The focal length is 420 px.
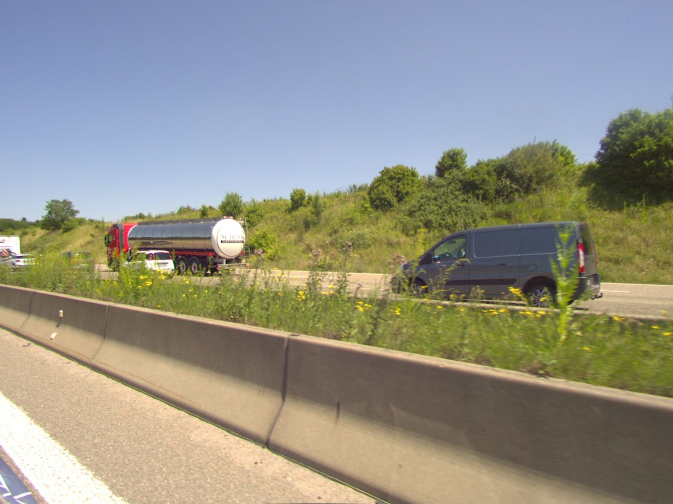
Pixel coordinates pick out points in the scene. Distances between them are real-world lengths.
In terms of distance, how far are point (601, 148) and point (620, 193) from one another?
3.41m

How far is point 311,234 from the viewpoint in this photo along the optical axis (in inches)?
1537

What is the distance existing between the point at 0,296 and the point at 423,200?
28957mm

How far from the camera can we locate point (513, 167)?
99.9 feet

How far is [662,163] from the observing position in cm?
2396

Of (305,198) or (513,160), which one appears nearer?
(513,160)

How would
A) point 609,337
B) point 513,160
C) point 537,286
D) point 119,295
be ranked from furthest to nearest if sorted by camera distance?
point 513,160
point 537,286
point 119,295
point 609,337

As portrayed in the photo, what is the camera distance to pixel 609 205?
83.9 ft

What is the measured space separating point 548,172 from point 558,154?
5.87 meters

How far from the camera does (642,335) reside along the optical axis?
2996 mm

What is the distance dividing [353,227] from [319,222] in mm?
5189

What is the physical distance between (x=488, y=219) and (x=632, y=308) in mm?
19682

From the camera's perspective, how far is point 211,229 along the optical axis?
23.3m

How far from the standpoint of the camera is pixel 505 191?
3008 cm

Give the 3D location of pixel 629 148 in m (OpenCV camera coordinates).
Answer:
(17.33, -5.95, 25.53)

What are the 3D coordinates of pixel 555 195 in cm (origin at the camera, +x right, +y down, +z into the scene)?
(1493, -375, 2923)

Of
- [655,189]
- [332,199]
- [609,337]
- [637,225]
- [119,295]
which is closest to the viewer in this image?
[609,337]

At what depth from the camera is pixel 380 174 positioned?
38.7 metres

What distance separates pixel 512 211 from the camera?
28013mm

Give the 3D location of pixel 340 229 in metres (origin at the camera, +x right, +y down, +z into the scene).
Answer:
(0.35, -1.91, 36.44)

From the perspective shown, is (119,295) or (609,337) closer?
(609,337)

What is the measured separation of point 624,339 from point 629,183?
27.9 metres

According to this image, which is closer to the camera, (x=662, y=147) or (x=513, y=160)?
(x=662, y=147)
